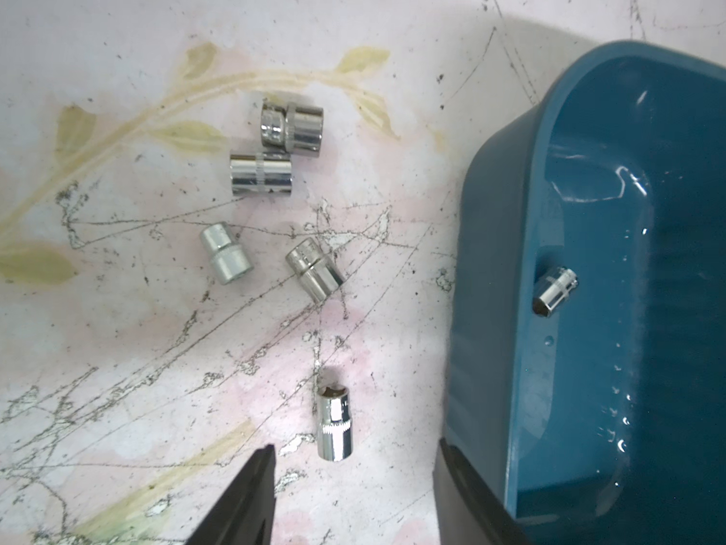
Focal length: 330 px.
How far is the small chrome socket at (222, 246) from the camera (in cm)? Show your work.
True size: about 2.3 cm
Endpoints: (211, 225), (238, 277)
Size in the image = sqrt((238 - 211)^2 + (277 - 225)^2) = 59 px
Distance from the camera = focal length * true size / size in the image = 330 * 2.3 / 59 = 12.9 cm
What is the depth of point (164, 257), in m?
0.14
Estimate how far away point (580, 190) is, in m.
0.20
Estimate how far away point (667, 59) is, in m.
0.13
